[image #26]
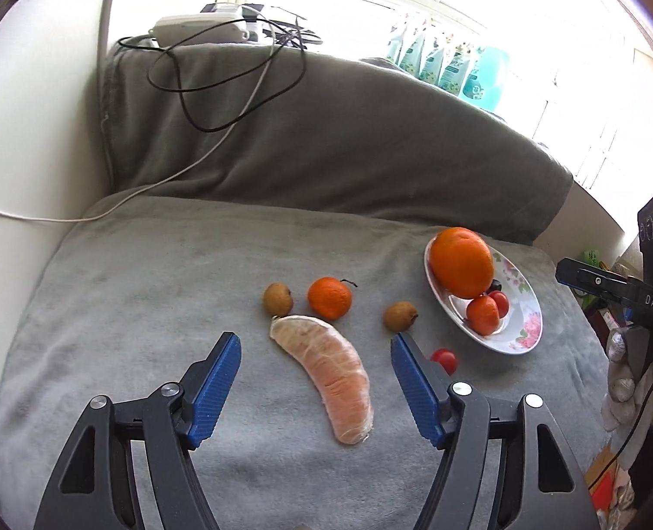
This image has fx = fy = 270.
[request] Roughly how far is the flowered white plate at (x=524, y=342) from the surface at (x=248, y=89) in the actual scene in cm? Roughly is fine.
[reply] 41 centimeters
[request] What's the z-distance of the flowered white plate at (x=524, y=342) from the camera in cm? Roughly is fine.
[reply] 22 centimeters
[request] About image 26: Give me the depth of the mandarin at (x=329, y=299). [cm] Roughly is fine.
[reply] 21 centimeters
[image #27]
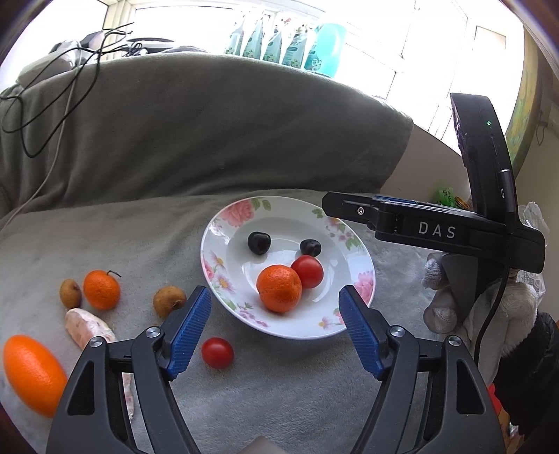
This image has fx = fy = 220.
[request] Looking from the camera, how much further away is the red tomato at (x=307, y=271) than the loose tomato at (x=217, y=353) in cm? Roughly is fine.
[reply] 7 centimeters
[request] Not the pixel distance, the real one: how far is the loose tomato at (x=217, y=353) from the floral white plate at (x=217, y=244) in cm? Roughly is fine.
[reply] 10 centimeters
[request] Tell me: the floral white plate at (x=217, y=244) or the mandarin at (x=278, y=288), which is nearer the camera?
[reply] the mandarin
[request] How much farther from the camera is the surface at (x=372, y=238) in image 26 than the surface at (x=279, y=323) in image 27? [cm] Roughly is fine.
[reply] 16 centimeters
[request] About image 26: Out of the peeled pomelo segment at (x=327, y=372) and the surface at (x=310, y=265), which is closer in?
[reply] the peeled pomelo segment at (x=327, y=372)
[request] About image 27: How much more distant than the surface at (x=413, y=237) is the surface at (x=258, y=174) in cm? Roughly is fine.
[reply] 24 centimeters
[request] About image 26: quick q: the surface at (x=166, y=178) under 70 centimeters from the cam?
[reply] yes
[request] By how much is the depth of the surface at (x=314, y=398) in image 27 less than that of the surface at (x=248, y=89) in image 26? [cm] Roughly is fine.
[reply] 11 centimeters
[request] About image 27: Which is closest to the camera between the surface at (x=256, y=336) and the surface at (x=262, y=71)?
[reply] the surface at (x=256, y=336)
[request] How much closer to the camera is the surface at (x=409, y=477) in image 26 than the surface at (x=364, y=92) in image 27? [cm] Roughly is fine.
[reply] 16 centimeters
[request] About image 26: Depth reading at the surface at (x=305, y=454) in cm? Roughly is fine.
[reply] 14 centimeters
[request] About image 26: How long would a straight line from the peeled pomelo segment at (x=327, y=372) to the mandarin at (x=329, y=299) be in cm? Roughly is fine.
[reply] 6 centimeters
